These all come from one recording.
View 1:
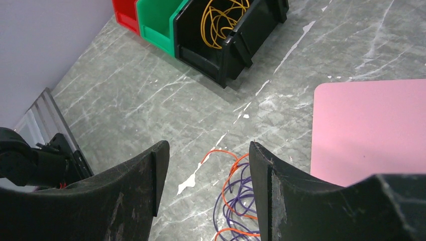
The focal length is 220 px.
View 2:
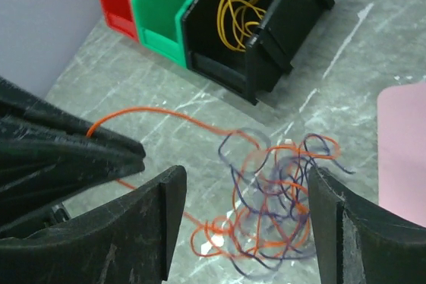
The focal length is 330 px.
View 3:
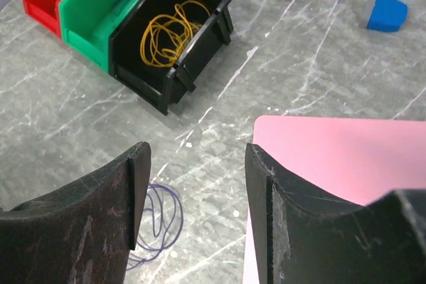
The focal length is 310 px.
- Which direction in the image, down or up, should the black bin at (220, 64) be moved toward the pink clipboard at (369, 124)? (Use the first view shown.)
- down
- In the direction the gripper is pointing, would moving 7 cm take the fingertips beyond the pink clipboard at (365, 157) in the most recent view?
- no
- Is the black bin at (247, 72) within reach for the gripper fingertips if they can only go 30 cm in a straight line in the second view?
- yes
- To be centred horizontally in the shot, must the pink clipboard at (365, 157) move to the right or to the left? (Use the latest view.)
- left
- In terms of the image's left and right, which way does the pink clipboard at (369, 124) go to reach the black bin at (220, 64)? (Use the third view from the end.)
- left
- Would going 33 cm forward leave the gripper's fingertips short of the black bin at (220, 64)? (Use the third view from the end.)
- no
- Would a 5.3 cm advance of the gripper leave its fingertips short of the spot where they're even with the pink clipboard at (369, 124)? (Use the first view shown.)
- yes
